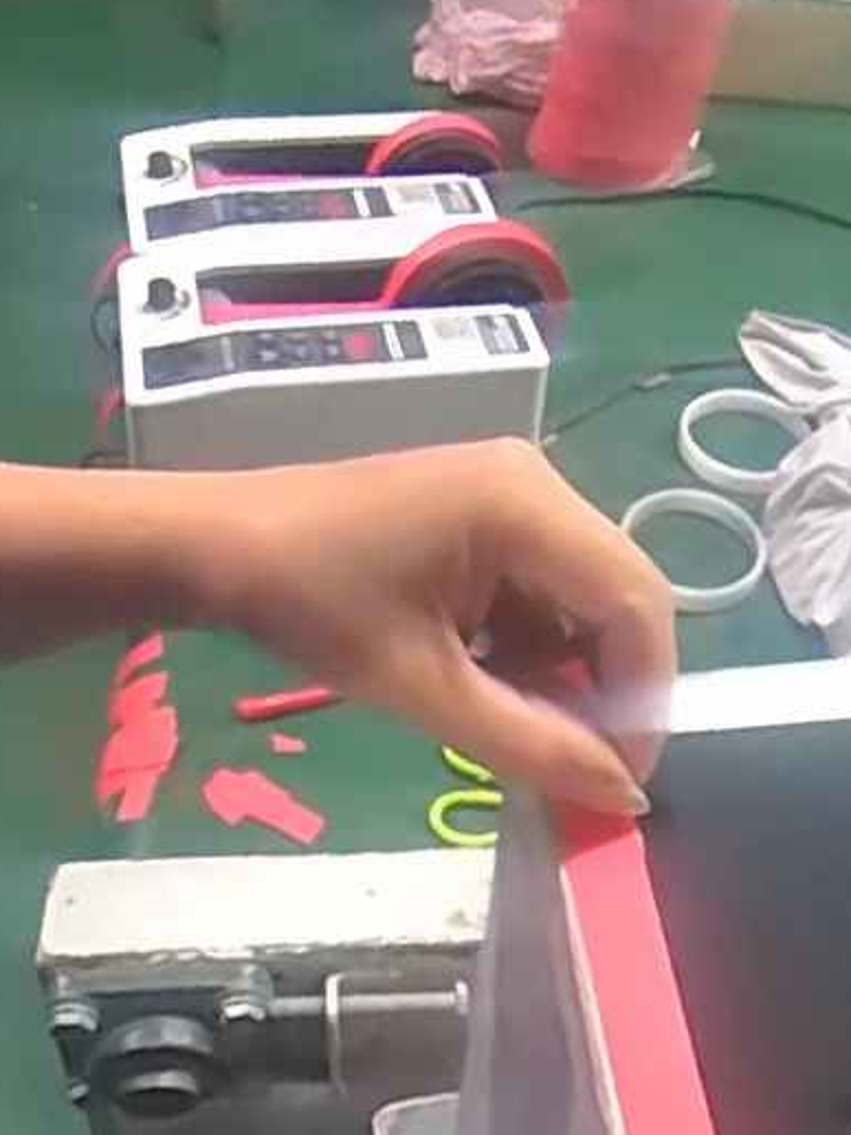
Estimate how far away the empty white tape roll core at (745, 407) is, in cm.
82.7
